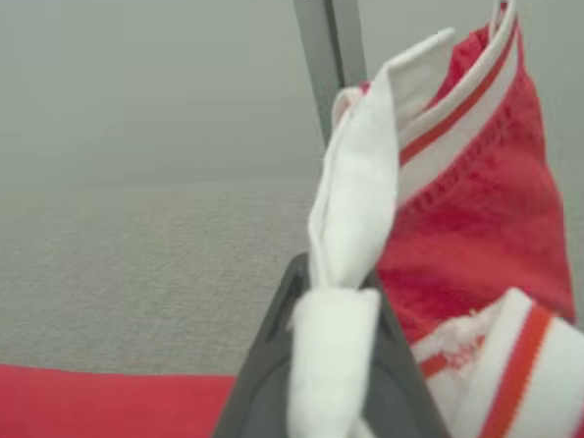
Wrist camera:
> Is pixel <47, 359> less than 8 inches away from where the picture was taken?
No.
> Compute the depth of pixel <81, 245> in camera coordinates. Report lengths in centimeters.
It's 42.6 centimeters away.
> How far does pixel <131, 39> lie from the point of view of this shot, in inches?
Roughly 26.9 inches.
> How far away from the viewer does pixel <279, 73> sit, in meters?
Depth: 0.657 meters.
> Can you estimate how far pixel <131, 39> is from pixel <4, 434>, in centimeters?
Around 58.1 centimeters, point to point.
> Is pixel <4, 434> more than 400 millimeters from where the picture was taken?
No.
